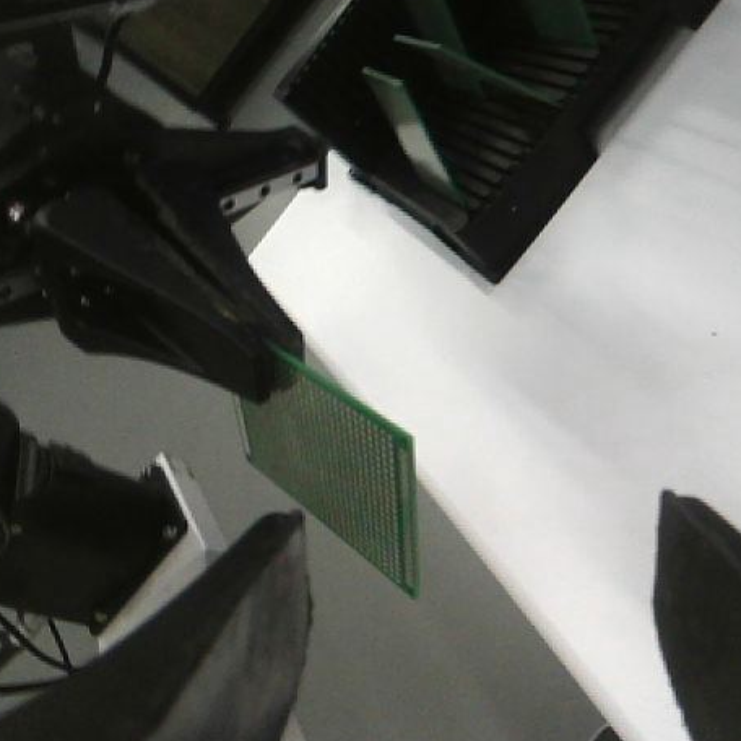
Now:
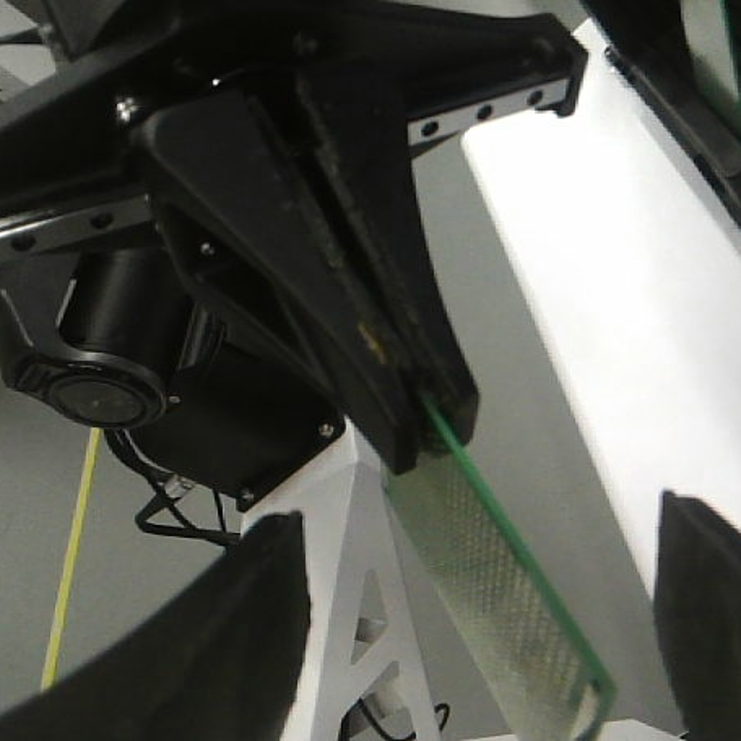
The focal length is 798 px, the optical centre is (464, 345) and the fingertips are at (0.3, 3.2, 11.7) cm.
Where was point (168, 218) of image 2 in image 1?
[53, 283]
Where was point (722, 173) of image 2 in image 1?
[451, 231]
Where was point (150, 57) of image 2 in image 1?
[28, 177]
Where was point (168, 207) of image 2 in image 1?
[53, 273]
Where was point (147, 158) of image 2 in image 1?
[42, 236]
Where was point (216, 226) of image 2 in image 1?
[99, 268]
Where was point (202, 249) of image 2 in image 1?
[81, 302]
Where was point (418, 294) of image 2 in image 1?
[247, 284]
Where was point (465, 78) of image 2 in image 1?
[246, 170]
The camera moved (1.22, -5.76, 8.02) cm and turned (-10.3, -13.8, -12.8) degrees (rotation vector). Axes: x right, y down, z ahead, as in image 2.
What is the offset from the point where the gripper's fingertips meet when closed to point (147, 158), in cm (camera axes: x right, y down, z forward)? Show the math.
Same point in image 1: (42, 236)
Lens distortion: small
Without the rotation = (42, 236) rotated by (10.3, 13.8, 12.8) degrees = (297, 33)
Shift in x = 297 - 147 = 150 px
Pixels from centre = 297 - 464 = -167 px
Depth = (focal length · move right - pixels from centre · move ahead) / shift = (798 · 1.22 - (-167) · 8.02) / 150 = (973.56 - (-1339.34)) / 150 = 2312.9 / 150 = 15.4 cm
Right of the camera = (x - centre x) · depth / focal length = (147 - 464) · 15.4 / 798 = -6.1 cm
Down from the camera = (y - centre y) · depth / focal length = (158 - 345) · 15.4 / 798 = -3.6 cm
From the fingertips = (right, down, depth) - fingertips = (-6.1, -3.6, 15.4) - (0.3, 3.2, 11.7) = (-6.4, -6.8, 3.7) cm
Between the fingers? no
